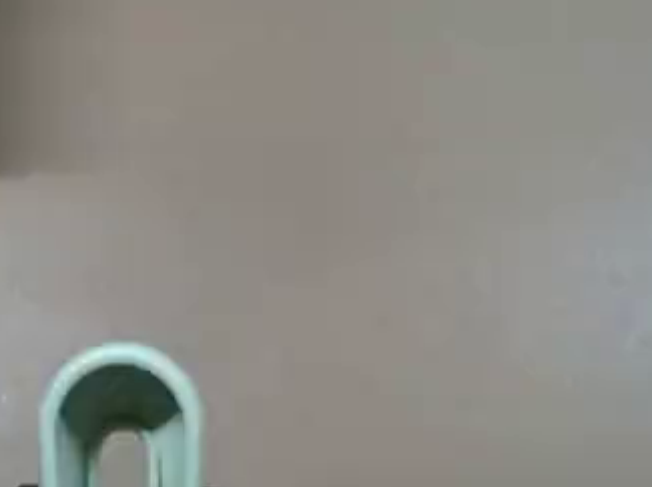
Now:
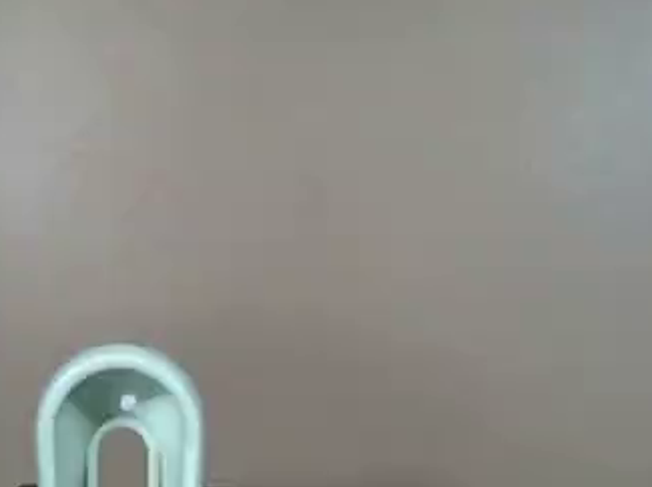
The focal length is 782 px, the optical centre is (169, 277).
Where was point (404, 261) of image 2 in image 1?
[548, 276]
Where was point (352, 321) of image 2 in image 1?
[506, 336]
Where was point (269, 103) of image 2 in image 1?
[388, 134]
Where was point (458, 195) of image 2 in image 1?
[589, 213]
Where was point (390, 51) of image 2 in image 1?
[496, 88]
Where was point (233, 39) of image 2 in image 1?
[345, 80]
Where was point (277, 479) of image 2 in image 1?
out of view
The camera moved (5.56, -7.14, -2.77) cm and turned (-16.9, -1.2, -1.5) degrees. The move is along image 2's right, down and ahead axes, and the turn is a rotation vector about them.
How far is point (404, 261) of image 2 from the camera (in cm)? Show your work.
Same point in image 1: (548, 276)
Lens distortion: small
Corrected for the turn = (548, 276) rotated by (16.9, 1.2, 1.5) degrees = (589, 48)
Shift in y = 48 - 261 = -213 px
Pixels from centre = 48 - 277 = -229 px
Depth = (focal length · move down - pixels from centre · move ahead) / shift = (782 · (-7.14) - (-229) · (-2.77)) / (-213) = (-5583.48 - 634.33) / (-213) = -6217.81 / (-213) = 29.2 cm
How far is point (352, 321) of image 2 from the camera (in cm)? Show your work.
Same point in image 1: (506, 336)
Lens distortion: small
Corrected for the turn = (506, 336) rotated by (16.9, 1.2, 1.5) degrees = (534, 111)
Shift in y = 111 - 321 = -210 px
Pixels from centre = 111 - 277 = -166 px
Depth = (focal length · move down - pixels from centre · move ahead) / shift = (782 · (-7.14) - (-166) · (-2.77)) / (-210) = (-5583.48 - 459.82) / (-210) = -6043.3 / (-210) = 28.8 cm
